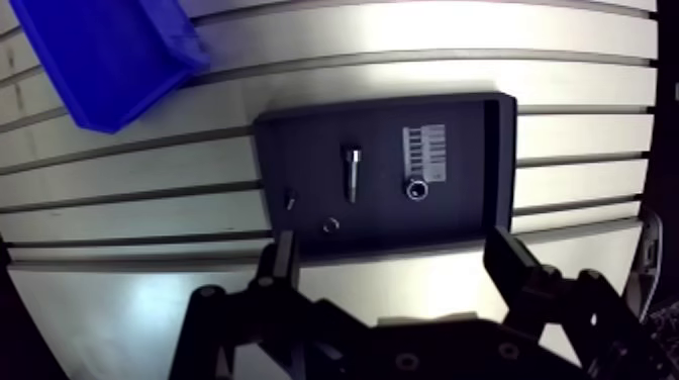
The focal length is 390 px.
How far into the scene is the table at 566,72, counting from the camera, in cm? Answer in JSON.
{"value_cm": 28.8}
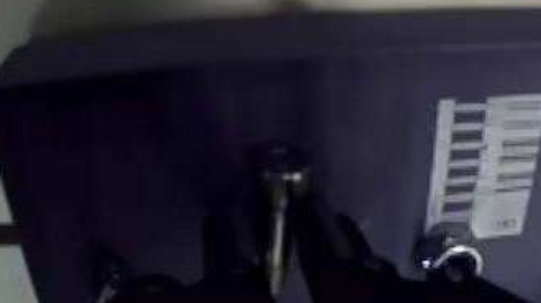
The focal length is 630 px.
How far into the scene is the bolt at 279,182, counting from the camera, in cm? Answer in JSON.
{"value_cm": 16.7}
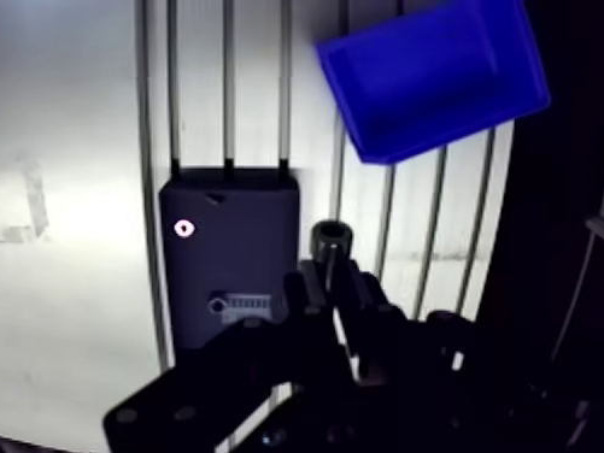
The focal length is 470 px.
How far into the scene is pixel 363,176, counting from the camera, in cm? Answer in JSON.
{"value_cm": 42.7}
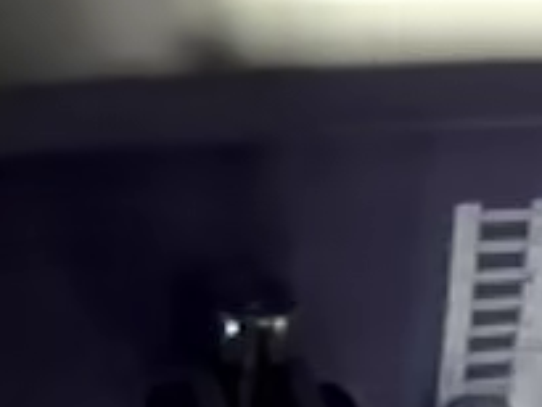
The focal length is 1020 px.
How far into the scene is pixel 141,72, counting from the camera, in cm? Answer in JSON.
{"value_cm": 17.1}
